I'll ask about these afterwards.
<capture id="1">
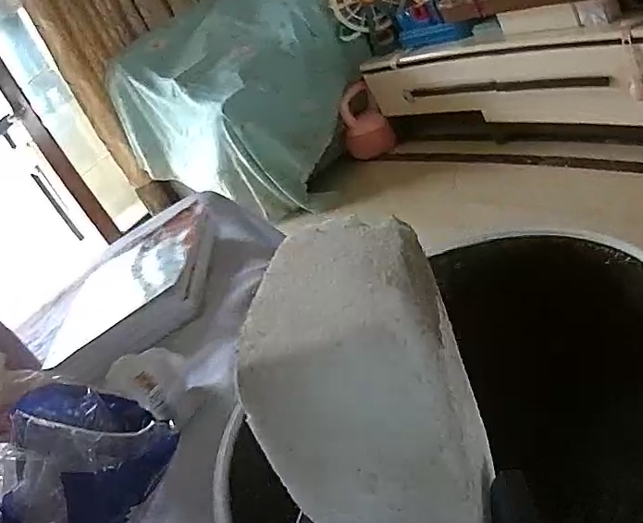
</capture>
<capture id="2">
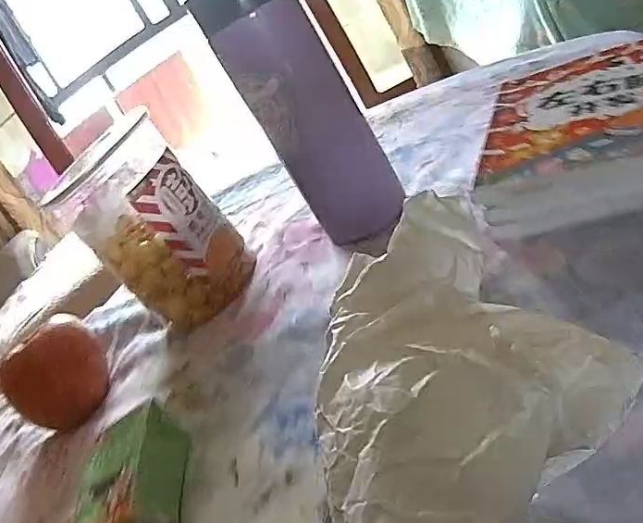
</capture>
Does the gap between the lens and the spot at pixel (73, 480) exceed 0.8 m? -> nope
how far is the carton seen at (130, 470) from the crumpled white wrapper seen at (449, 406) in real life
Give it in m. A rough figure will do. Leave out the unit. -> 0.2
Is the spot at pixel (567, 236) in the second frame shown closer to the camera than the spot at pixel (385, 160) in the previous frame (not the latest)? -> yep
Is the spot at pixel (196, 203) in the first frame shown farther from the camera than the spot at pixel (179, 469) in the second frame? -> yep
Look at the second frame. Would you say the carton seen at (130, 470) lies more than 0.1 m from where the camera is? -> yep
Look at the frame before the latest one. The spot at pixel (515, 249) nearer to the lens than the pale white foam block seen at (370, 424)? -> nope
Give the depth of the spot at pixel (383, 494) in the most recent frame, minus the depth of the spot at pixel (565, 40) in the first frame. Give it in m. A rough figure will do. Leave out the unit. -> -1.1
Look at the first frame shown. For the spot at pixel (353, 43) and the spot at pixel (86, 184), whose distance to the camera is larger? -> spot at pixel (86, 184)
